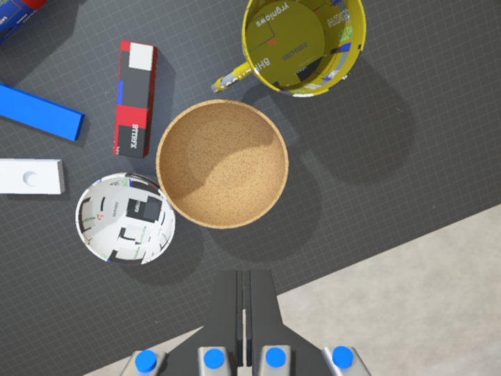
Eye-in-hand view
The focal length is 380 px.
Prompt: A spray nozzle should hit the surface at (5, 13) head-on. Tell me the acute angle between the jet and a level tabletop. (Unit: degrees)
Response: 42

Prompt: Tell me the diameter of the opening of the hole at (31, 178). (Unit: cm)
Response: 1.8

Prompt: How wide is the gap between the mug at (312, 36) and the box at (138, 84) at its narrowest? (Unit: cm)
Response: 6.5

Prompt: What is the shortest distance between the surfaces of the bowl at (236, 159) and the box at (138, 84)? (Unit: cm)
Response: 2.2

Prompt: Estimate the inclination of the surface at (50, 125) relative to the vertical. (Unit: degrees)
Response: 90

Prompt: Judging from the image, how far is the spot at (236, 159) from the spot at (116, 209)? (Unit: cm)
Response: 14.9

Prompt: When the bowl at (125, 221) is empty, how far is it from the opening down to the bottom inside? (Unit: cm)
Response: 4.0

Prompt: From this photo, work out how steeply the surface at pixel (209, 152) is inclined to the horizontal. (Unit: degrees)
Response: 0

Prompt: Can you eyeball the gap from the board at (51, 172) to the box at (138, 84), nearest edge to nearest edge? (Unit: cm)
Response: 6.6

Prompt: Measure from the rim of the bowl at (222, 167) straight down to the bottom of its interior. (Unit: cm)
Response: 5.6

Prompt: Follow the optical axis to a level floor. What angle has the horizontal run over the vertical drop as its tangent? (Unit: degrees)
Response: 16

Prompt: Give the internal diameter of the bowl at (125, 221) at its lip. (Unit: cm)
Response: 9.7

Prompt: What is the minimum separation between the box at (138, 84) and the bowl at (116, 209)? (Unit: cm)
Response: 1.7

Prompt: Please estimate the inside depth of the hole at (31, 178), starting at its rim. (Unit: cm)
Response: 0.5

